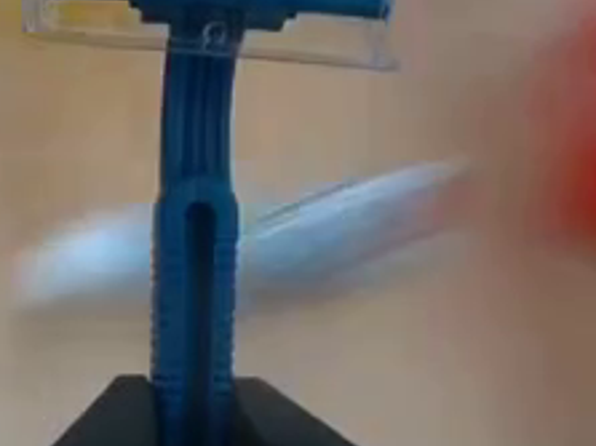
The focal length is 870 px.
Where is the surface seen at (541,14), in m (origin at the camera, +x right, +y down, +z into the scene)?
(0.077, -0.068, 0.307)

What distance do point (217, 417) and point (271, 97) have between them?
0.177 m

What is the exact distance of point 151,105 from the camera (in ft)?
0.821

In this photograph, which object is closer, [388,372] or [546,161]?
[388,372]

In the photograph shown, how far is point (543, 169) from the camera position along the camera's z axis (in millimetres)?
273

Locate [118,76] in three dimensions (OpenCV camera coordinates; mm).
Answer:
(-53, -43, 253)

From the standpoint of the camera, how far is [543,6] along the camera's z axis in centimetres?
31.0

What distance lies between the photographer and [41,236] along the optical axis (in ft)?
0.724

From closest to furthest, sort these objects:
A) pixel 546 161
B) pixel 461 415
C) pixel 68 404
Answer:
pixel 68 404, pixel 461 415, pixel 546 161

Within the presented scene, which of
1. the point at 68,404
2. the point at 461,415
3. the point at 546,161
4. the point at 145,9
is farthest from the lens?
the point at 546,161

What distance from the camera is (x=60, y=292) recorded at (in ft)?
0.683

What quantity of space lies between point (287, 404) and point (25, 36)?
0.622 ft

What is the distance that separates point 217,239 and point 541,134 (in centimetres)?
19.9

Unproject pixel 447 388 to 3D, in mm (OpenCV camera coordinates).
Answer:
(36, 42, 229)

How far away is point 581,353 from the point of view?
0.245m

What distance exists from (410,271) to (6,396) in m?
0.112

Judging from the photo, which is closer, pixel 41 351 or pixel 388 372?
pixel 41 351

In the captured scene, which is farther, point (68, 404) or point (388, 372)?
point (388, 372)

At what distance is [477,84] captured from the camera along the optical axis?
0.285 meters

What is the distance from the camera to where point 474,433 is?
0.225 metres

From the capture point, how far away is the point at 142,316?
0.217 meters

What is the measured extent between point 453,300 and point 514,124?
0.066 metres

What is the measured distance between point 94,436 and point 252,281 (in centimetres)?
13.1
